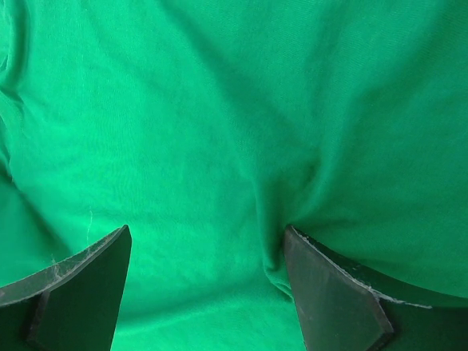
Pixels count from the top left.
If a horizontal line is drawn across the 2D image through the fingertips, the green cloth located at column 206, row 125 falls above it.
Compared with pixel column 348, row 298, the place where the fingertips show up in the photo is higher.
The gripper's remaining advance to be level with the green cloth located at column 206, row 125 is 0.058 meters.
